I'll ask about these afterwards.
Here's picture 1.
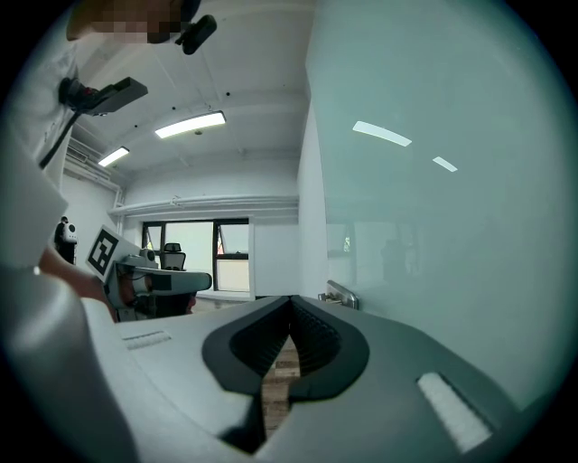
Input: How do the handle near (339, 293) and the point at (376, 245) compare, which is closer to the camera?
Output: point at (376, 245)
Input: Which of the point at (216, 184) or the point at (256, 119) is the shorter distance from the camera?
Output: point at (256, 119)
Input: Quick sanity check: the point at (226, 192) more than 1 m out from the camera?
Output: Yes.
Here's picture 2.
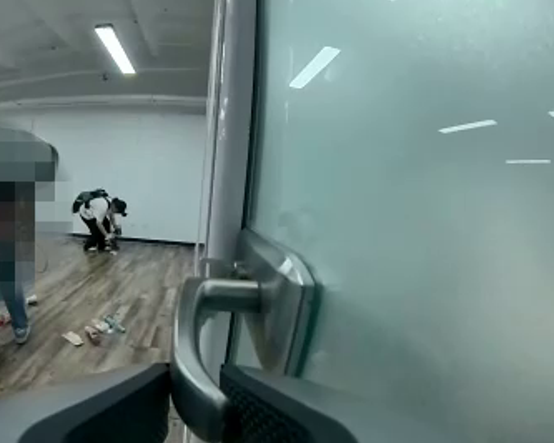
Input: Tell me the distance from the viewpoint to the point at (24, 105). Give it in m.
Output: 2.56
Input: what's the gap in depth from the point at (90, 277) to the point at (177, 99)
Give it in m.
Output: 1.48
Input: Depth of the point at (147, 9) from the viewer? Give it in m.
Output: 2.40
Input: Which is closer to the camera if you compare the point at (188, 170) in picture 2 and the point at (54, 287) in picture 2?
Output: point at (54, 287) in picture 2
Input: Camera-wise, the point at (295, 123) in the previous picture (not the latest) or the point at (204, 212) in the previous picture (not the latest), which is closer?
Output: point at (295, 123) in the previous picture (not the latest)
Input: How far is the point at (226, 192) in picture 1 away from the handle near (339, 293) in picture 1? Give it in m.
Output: 2.83
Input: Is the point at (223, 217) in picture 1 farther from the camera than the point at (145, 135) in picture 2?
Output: No.
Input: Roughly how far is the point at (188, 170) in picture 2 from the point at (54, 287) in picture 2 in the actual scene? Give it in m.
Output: 2.59
